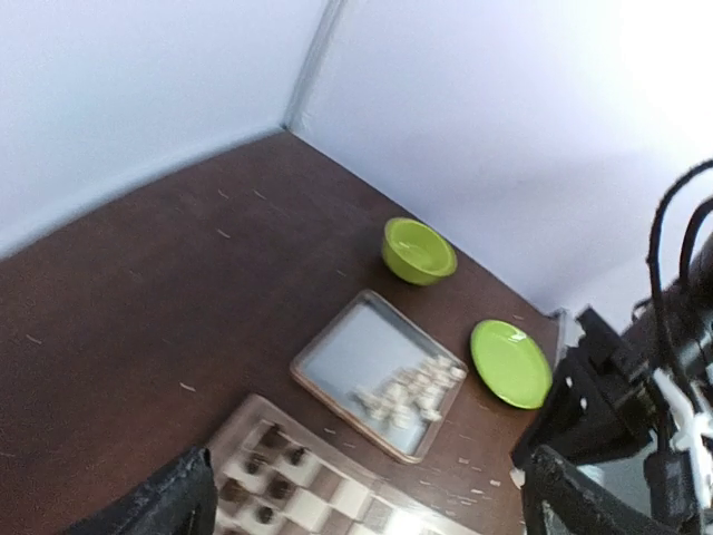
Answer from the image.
[request] How far are the tips of the gripper jaws from the board @ (305, 489)?
[reply] 24.8 cm
[request] Report fingertip-to-metal tray @ (370, 340) range.
[reply] 36.7 cm
[request] What is the projected distance from the fingertips to the green bowl @ (417, 268) along the approach direction?
[reply] 42.1 cm
[request] Is the green bowl @ (417, 268) left or right of the gripper, and by how much?
[reply] right: 6.5 cm
